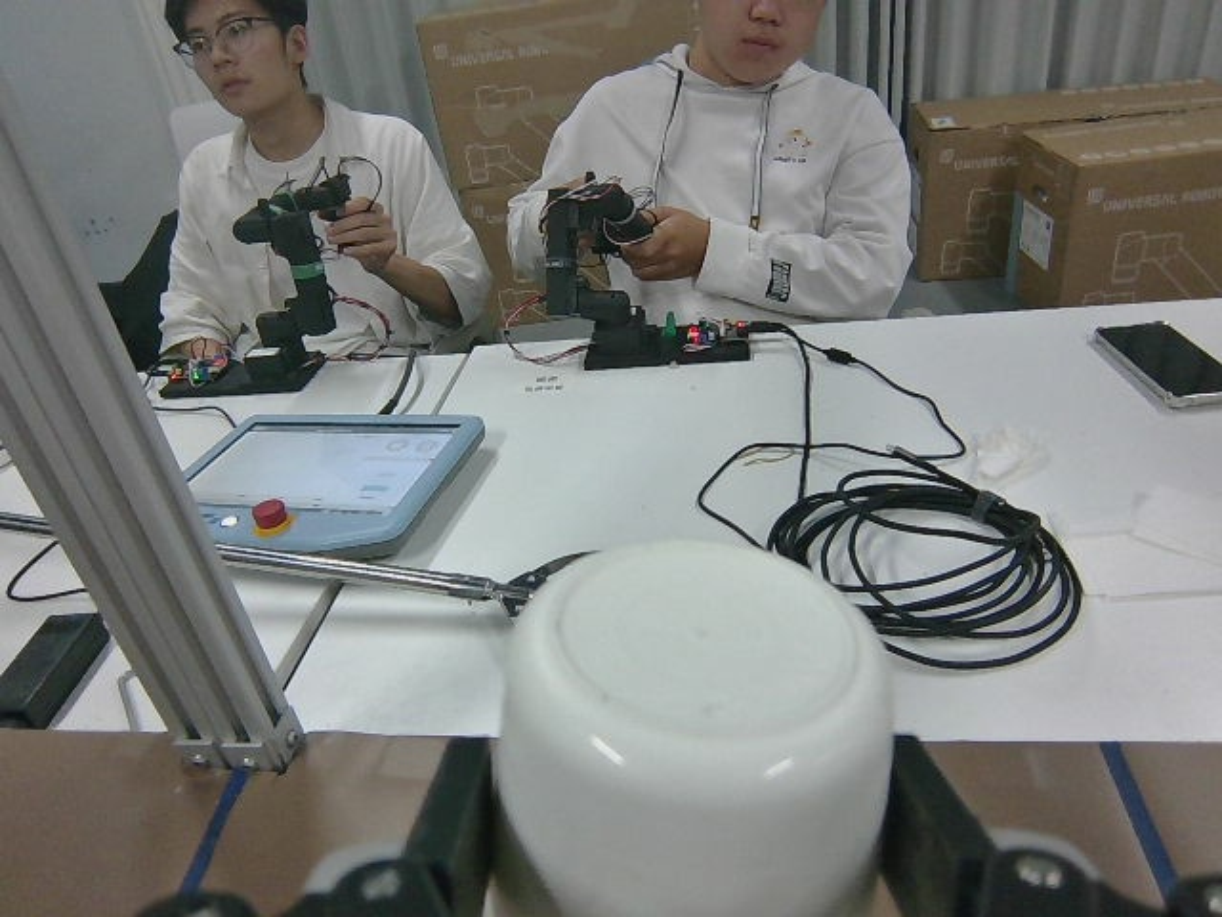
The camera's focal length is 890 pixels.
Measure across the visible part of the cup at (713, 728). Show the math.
True span ≈ 5.5 cm
Opposite edges: (501, 728), (892, 728)
Span in the image = 892 − 501 = 391 px
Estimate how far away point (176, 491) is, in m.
0.43
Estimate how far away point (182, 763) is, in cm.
52.4
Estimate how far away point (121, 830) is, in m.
0.49
